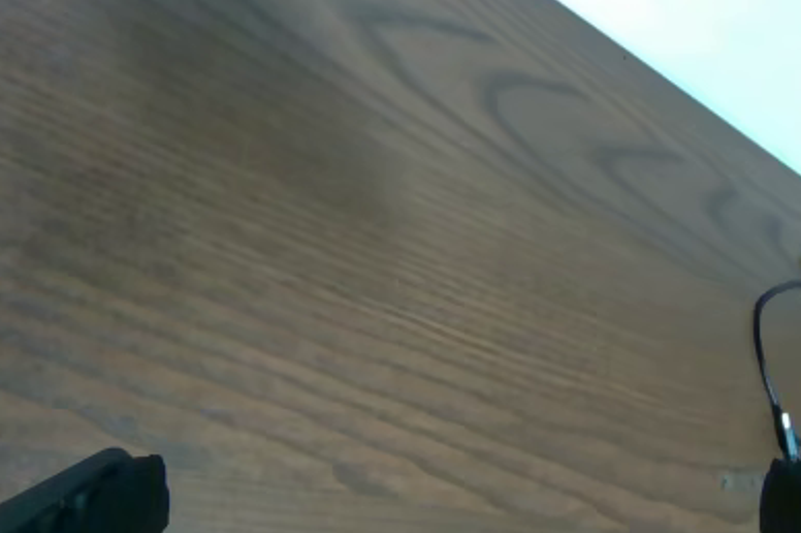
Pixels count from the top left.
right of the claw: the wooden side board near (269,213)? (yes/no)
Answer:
no
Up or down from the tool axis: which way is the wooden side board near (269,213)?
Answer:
Go down.
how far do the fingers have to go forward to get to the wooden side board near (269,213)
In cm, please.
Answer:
The wooden side board near (269,213): 22.4 cm.
